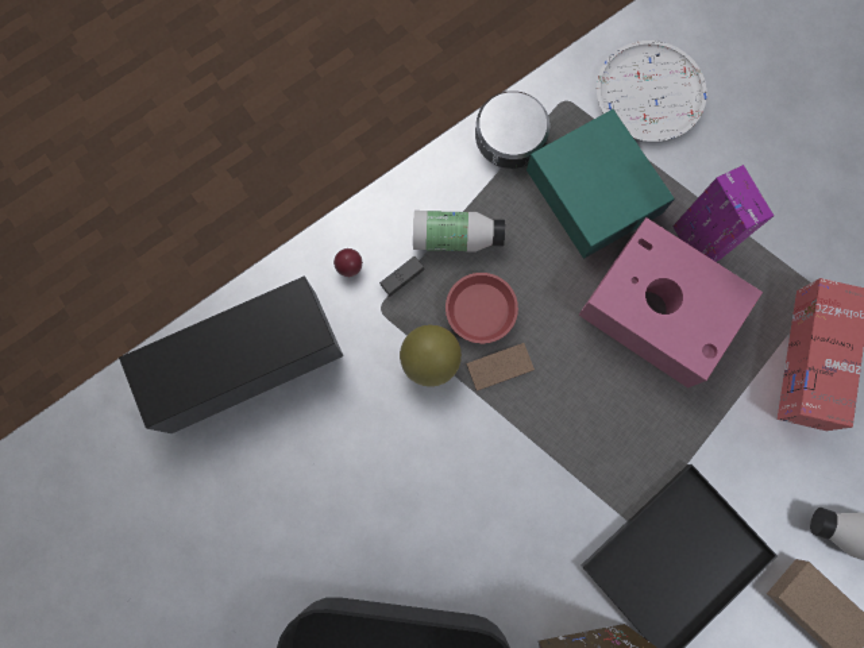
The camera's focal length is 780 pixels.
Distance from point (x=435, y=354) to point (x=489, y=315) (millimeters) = 103
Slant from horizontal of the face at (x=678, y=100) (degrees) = 0
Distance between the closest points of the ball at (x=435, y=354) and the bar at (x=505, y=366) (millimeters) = 16
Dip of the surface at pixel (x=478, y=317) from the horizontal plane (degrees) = 0
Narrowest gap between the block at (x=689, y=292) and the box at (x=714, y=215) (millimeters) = 7
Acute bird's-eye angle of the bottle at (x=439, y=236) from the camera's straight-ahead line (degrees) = 85
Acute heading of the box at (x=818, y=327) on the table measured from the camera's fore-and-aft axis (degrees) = 16
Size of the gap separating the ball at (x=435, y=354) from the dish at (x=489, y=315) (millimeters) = 10
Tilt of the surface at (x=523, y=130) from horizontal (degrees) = 0
